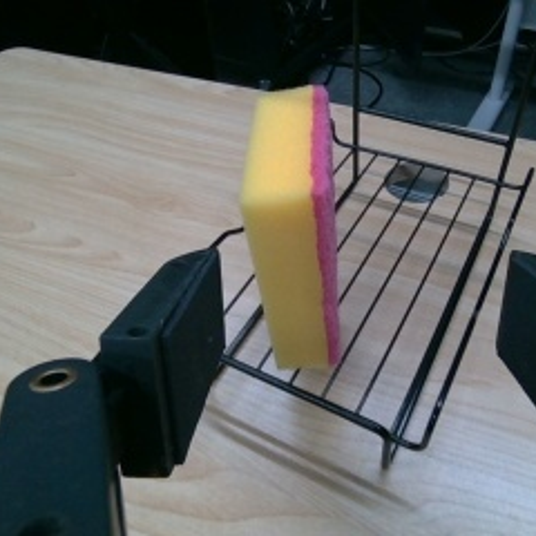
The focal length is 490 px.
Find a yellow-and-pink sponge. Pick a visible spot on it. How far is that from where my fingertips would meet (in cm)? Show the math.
Where the fingertips would meet: pixel (361, 296), depth ~ 11.2 cm
Yellow-and-pink sponge: pixel (293, 228), depth ~ 16.3 cm
Forward = object depth - fingertip depth = 16.3 - 11.2 = 5.1 cm
Right of the fingertips ~ -1.9 cm
Down from the fingertips ~ -2.0 cm
Distance = sqrt(forward**2 + right**2 + down**2) = sqrt(5.1**2 + (-1.9)**2 + (-2.0)**2) = 5.8 cm
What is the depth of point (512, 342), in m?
0.10
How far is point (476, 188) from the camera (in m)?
0.37
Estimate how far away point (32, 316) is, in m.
0.32
